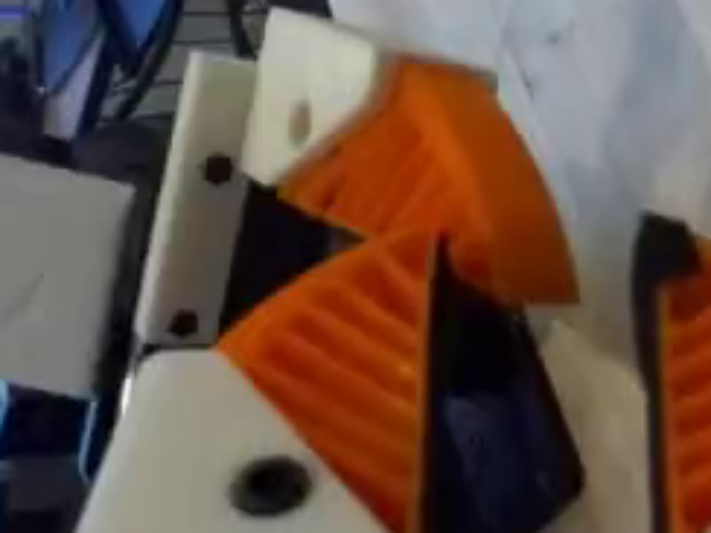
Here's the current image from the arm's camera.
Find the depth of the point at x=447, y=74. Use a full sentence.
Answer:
The camera is separated from the point at x=447, y=74 by 215 mm.
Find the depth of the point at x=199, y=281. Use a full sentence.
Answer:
The camera is separated from the point at x=199, y=281 by 269 mm.
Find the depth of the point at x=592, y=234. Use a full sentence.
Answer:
The camera is separated from the point at x=592, y=234 by 421 mm.
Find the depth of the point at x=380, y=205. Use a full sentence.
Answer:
The camera is separated from the point at x=380, y=205 by 224 mm.
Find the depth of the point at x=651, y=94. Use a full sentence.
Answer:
The camera is separated from the point at x=651, y=94 by 386 mm.
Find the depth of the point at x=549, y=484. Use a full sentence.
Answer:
The camera is separated from the point at x=549, y=484 by 433 mm.
